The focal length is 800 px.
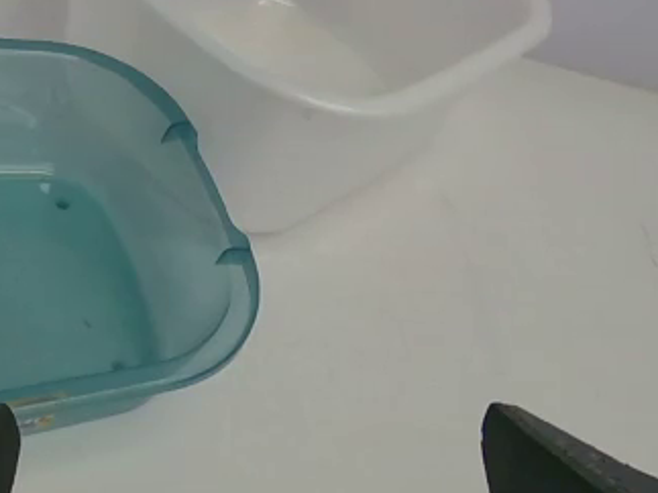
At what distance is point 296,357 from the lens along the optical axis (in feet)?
1.724

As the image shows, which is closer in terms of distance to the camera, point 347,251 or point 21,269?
point 21,269

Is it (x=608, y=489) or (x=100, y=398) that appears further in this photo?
(x=100, y=398)

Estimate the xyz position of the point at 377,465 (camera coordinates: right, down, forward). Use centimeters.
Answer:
(2.8, 13.6, 49.5)

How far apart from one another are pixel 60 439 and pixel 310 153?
0.746 feet

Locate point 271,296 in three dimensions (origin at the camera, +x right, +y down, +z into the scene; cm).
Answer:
(-4.3, 3.5, 55.2)

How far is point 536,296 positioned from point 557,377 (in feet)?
0.264

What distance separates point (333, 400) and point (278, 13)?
1.371ft

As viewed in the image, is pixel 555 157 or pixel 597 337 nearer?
pixel 597 337

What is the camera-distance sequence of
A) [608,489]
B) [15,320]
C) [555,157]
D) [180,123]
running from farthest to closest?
[555,157]
[180,123]
[15,320]
[608,489]

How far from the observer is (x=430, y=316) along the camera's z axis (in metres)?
0.601

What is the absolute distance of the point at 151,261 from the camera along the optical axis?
0.514 meters

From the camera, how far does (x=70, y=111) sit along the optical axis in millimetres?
523

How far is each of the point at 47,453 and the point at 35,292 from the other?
0.109 meters

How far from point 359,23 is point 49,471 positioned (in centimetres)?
53.0

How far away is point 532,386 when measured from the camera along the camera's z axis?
0.595m

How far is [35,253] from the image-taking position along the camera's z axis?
19.58 inches

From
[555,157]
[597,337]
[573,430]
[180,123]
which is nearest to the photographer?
[180,123]

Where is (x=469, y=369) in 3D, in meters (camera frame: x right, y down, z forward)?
(0.097, 0.088, 0.581)

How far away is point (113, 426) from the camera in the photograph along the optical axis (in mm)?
439

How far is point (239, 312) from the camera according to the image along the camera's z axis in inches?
16.70

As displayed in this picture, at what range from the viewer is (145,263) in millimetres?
517

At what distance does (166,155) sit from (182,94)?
0.039m
